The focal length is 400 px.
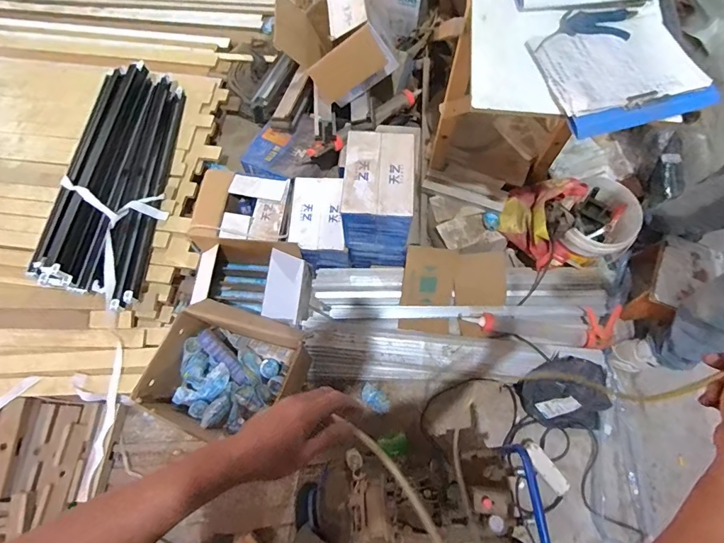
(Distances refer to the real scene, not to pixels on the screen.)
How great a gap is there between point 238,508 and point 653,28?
173.5cm

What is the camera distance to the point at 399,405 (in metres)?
1.46

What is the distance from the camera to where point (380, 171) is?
48.54 inches

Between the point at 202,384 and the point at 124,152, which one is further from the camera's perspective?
the point at 124,152

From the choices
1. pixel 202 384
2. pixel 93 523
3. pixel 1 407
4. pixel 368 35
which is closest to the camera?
pixel 93 523

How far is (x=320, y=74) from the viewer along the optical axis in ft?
4.58

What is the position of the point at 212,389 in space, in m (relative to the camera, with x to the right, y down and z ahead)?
(-0.425, 0.335, 1.137)

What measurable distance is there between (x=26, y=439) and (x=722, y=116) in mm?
3146

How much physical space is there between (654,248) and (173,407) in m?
1.74

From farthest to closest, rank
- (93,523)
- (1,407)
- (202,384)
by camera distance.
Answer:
(1,407), (202,384), (93,523)

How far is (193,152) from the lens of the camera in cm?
171.6

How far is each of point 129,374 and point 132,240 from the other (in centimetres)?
49.4

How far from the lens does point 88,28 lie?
2.17m

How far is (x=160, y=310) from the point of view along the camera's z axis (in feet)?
4.99

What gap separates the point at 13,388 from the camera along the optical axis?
1.45m

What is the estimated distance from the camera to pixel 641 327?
1.49 m

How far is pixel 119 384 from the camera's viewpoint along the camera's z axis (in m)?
1.44

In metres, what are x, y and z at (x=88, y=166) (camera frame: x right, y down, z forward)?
(-1.046, -0.402, 1.531)

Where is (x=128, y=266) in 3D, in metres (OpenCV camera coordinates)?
(-0.856, -0.019, 1.469)

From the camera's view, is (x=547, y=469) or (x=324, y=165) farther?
(x=324, y=165)

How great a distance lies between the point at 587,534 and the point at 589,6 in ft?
5.00

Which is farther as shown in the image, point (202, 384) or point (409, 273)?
point (409, 273)

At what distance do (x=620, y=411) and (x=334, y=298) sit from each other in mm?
1137
